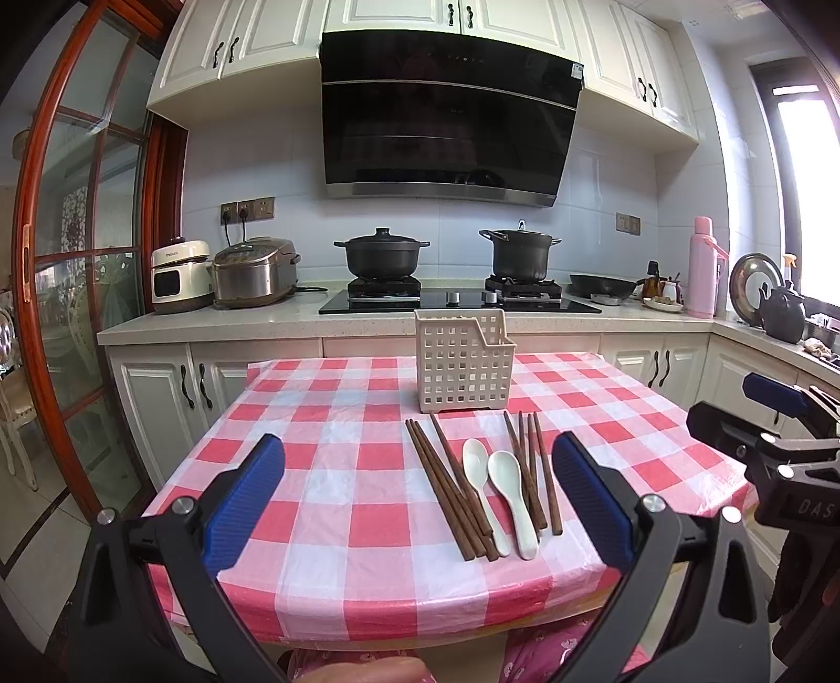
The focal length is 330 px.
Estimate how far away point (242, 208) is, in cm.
112.7
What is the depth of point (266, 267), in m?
0.89
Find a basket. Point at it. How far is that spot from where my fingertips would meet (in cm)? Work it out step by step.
Where the fingertips would meet: at (418, 430), depth: about 13.1 cm
Basket: at (465, 349), depth: about 46.5 cm
Forward = object depth - fingertip depth = 46.5 - 13.1 = 33.4 cm
Right of the fingertips: about 6.7 cm
Down from the fingertips: about -3.0 cm
Distance = sqrt(forward^2 + right^2 + down^2) = sqrt(33.4^2 + 6.7^2 + (-3.0)^2) = 34.2 cm
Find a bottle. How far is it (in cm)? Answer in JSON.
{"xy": [695, 307], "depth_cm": 89.1}
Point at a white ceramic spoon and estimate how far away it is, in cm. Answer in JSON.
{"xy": [473, 456], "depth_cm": 36.1}
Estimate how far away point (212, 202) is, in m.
1.10
